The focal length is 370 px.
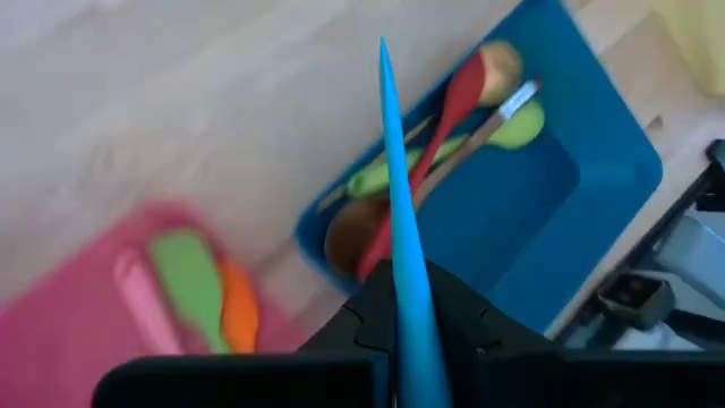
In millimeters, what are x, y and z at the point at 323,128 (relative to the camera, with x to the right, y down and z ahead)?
(-32, -60, 280)

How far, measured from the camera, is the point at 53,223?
226mm

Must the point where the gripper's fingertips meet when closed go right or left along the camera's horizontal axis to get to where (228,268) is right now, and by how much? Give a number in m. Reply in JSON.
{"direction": "left", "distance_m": 0.106}

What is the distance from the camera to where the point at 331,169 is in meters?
0.283

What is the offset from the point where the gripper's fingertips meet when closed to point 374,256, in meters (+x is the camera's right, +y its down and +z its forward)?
(-0.004, 0.016, 0.154)

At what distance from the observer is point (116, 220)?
0.237 meters

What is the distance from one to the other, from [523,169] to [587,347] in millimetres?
176

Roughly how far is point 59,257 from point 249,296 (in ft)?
0.389

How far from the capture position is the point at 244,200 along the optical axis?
0.861ft

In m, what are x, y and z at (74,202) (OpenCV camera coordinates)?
(-0.184, -0.003, 0.229)

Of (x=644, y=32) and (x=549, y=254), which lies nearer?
(x=549, y=254)

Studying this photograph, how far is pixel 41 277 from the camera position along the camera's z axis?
8.83 inches

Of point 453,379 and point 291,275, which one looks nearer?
point 453,379

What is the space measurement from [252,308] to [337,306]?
0.065 metres

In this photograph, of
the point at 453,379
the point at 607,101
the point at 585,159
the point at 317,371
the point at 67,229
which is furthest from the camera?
the point at 585,159

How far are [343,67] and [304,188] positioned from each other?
99 mm

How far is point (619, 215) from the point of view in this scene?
12.15 inches

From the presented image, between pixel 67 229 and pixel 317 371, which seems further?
pixel 67 229

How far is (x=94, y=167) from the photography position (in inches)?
9.14

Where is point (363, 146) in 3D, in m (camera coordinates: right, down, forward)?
(-0.002, -0.048, 0.290)

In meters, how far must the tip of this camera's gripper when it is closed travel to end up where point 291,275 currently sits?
0.181

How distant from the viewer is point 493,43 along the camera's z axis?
294mm

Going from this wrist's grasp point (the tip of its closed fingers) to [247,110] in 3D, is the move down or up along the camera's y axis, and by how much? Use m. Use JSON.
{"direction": "up", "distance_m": 0.088}

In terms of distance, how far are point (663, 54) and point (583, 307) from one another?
0.285 meters

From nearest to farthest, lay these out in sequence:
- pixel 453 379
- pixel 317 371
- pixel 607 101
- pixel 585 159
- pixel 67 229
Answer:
pixel 317 371 < pixel 453 379 < pixel 67 229 < pixel 607 101 < pixel 585 159

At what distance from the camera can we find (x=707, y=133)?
0.412 m

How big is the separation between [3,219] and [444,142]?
0.982ft
